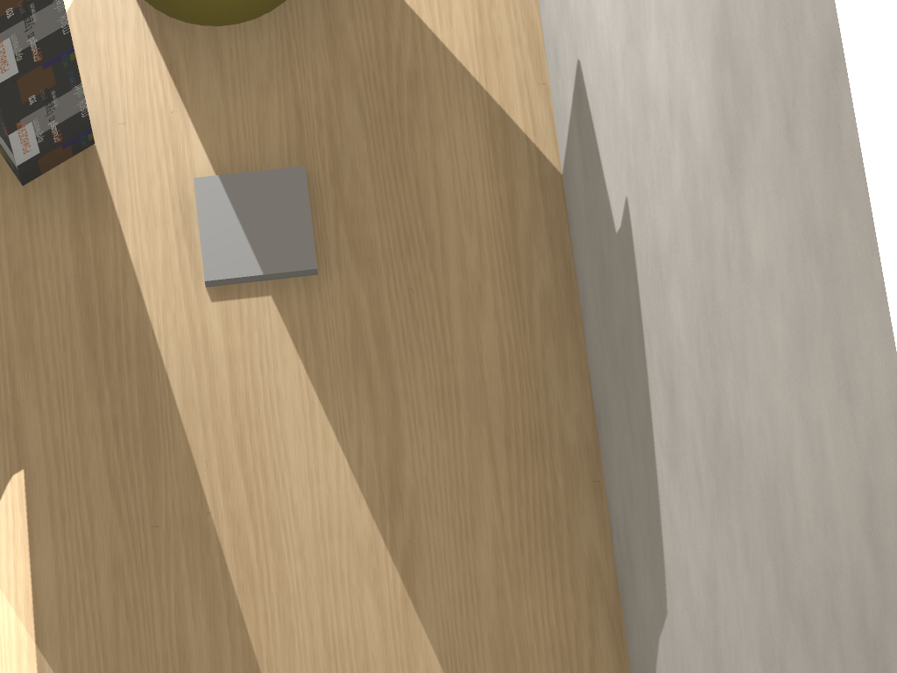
Q1. Guess how far the tile at column 255, row 226 is from the lens. A rough figure will do. Reply in plain English.
A1. I'd say 1.3 m.

Q2. Camera-to-point at column 285, row 188 range? A rough figure will do. Reply in plain English.
A2. That's 1.3 m.

Q3. Give me the range from the camera to the point at column 13, row 114. A rough figure will do. Reply in plain English.
A3. Depth: 1.2 m.

